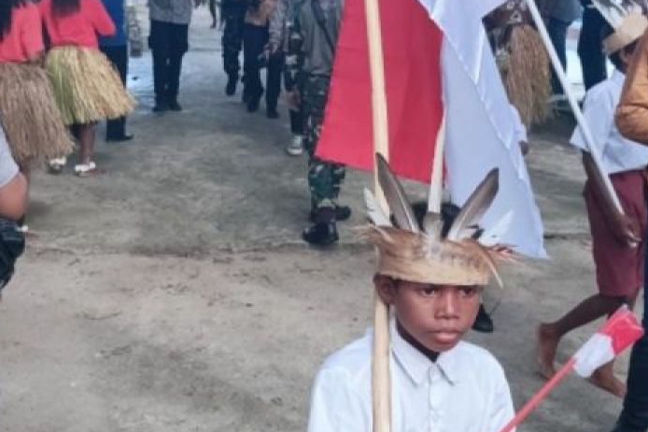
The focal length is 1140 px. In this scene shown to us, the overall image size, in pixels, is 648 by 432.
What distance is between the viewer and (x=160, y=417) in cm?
438

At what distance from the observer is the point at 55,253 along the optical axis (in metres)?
6.39

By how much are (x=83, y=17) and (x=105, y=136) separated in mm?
1452

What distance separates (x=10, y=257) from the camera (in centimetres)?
267

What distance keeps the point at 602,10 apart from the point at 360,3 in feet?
5.39

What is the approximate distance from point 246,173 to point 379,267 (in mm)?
6415

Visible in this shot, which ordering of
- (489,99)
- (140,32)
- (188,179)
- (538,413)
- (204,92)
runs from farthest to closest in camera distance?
1. (140,32)
2. (204,92)
3. (188,179)
4. (538,413)
5. (489,99)

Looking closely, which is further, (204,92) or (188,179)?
(204,92)

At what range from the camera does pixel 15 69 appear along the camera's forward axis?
713 cm

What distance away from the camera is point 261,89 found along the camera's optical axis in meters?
11.0

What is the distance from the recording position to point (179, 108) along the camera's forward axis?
10741 mm

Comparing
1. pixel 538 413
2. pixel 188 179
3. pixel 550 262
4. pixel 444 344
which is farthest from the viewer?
pixel 188 179

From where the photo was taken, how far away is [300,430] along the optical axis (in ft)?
14.1

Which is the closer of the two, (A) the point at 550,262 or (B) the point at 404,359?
(B) the point at 404,359

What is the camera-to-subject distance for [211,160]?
28.6 feet

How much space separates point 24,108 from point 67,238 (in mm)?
975

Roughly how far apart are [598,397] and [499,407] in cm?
282

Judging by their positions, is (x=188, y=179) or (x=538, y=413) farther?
(x=188, y=179)

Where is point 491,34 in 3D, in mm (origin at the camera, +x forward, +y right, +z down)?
(9843, 1427, -1547)

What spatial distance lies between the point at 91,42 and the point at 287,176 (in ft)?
5.58

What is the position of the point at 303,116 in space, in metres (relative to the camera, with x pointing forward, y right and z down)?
(7.18, -0.13, -0.62)

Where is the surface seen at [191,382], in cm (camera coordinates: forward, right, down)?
(472, -55, 70)

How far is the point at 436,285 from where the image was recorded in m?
1.94
